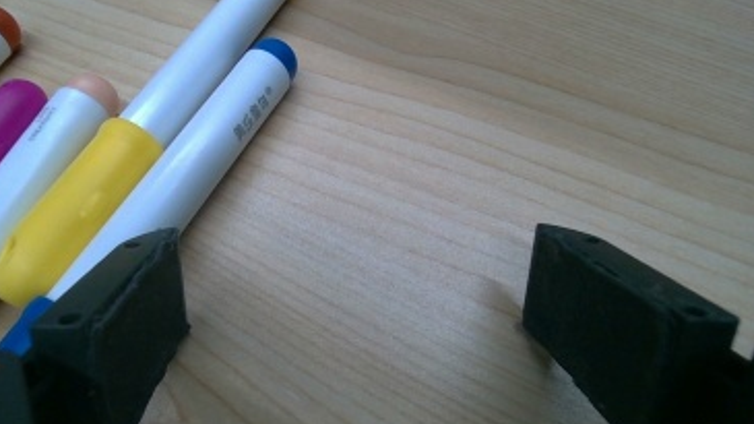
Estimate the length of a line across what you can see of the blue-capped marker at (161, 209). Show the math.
Physical size ~ 1.4 cm
Edge pixels: (136, 188), (183, 228)
Size in pixels = sqrt((183 - 136)**2 + (228 - 188)**2) = 62 px
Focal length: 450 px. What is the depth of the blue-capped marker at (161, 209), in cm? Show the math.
Distance from the camera = focal length * physical size / size in pixels = 450 * 1.4 / 62 = 10.2 cm
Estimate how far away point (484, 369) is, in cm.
9.7
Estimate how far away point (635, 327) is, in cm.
6.4
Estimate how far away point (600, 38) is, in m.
0.15
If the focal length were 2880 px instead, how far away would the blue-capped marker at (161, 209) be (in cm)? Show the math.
Distance from the camera = focal length * physical size / size in pixels = 2880 * 1.4 / 62 = 65.0 cm
